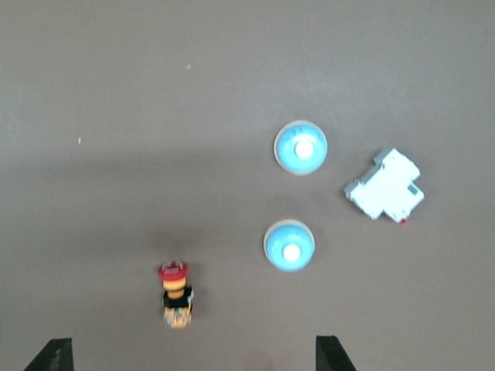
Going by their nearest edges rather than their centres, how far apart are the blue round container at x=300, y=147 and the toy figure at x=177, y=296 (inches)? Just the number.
6.9
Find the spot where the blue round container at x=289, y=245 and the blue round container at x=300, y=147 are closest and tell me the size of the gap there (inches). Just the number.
2.3
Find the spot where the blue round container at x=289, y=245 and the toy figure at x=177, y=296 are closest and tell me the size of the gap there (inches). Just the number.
3.9
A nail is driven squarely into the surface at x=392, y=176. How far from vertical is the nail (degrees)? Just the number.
2
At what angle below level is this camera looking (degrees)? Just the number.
83
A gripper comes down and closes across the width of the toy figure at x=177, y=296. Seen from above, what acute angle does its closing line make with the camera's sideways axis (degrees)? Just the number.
4
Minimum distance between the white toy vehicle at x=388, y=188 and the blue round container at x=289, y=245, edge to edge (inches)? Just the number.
2.4
